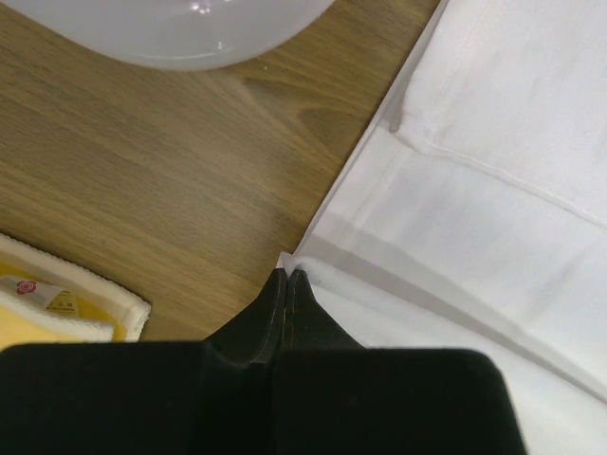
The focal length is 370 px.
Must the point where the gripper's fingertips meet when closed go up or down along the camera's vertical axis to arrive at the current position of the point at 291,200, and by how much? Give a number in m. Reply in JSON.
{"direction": "up", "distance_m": 0.034}

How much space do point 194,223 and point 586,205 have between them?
0.19 m

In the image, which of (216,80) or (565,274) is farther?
(565,274)

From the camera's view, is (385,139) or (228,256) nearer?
(385,139)

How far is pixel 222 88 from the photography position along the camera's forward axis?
0.533ft

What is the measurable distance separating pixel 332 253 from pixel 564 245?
11.5cm

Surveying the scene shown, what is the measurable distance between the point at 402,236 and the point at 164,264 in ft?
0.41

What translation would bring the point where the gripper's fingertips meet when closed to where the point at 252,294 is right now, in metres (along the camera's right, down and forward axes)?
(-0.022, 0.015, 0.051)

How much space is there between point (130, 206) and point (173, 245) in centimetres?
2.9

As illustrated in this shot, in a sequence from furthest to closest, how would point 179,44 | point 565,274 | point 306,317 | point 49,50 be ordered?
point 565,274
point 49,50
point 306,317
point 179,44

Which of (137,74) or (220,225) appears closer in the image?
(137,74)

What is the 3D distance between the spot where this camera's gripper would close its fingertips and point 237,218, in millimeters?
51

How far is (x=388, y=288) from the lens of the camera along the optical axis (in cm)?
19.3

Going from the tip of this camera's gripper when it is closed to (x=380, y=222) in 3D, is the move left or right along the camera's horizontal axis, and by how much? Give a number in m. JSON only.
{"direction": "right", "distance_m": 0.043}

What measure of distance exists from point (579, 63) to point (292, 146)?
0.12m

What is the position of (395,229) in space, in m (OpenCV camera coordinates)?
(0.044, -0.001, 0.182)

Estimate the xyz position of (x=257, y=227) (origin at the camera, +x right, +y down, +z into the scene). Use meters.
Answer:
(-0.024, -0.003, 0.186)

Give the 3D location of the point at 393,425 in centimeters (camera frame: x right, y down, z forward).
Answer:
(0.7, 1.6, 3.0)

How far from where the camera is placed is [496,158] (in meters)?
0.17

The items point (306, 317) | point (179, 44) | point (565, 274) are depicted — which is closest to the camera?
point (179, 44)

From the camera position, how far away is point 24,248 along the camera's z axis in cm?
19.1

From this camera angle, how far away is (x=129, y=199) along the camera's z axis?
0.600ft

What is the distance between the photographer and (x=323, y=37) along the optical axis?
0.503 ft

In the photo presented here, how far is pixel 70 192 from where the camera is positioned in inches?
7.21

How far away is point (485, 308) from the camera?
0.19 metres

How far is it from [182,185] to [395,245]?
10.8cm

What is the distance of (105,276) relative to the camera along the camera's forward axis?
0.20m
